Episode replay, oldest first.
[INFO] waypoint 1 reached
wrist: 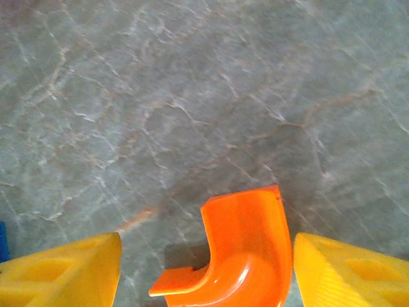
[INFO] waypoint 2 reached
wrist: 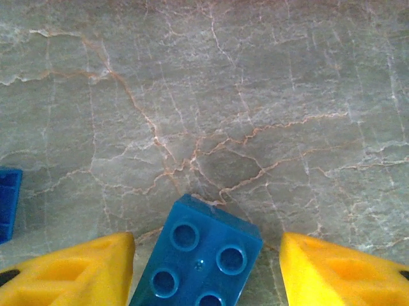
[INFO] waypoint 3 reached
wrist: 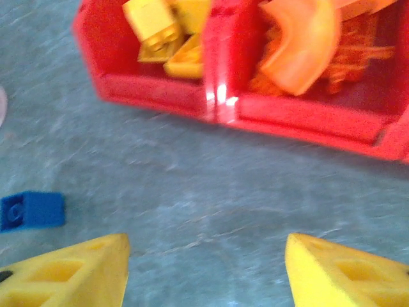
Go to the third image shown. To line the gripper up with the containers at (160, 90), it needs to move 4 centimeters to the left.
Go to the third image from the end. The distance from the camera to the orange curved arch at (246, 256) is 10 centimeters.
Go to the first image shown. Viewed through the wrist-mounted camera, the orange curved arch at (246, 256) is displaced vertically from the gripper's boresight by 1 centimeter down.
